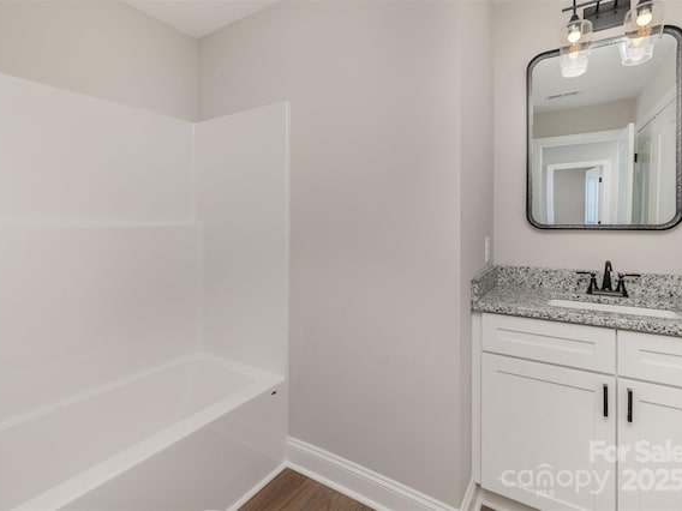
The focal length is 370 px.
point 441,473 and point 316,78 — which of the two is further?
point 316,78

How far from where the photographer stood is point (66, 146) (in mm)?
1775

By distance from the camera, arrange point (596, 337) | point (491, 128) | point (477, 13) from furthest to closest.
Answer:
1. point (491, 128)
2. point (477, 13)
3. point (596, 337)

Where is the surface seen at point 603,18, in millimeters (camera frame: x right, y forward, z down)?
(1293, 1885, -1171)

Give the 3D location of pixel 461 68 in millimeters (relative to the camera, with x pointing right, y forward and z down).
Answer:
(487, 1528, -757)

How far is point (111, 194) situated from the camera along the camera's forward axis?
197cm

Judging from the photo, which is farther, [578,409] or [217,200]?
[217,200]

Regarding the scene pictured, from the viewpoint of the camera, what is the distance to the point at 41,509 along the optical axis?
1.09 meters

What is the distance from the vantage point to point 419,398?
1.64m

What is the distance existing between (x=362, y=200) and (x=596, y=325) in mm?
1079

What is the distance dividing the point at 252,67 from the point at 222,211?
33.9 inches

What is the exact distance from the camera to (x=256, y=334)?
216 centimetres

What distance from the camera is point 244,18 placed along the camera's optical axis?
219cm

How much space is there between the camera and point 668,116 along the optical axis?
5.96ft

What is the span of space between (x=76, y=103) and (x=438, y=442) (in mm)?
2330

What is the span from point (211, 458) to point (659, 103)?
266 cm

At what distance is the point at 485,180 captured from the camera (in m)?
2.00

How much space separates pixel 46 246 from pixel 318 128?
4.61ft

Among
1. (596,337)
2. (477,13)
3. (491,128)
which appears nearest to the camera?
(596,337)

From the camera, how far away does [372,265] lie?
68.6 inches

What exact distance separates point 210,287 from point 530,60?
229cm

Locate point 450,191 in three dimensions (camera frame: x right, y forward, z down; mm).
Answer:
(446, 1535, -262)

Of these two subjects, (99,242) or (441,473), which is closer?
(441,473)
